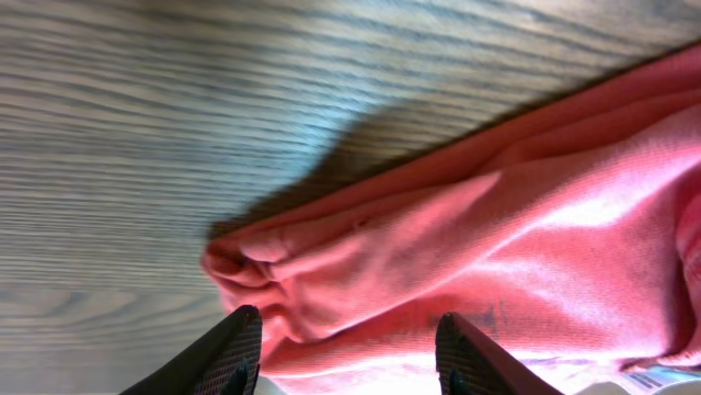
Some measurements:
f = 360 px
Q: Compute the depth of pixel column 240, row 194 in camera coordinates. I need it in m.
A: 0.138 m
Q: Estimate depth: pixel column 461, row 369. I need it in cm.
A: 7.6 cm
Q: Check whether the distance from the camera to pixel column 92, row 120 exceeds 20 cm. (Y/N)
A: N
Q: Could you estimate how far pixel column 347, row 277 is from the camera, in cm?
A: 14.0 cm
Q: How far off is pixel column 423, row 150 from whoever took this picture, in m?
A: 0.130 m
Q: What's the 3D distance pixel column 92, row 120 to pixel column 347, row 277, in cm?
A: 10.3 cm
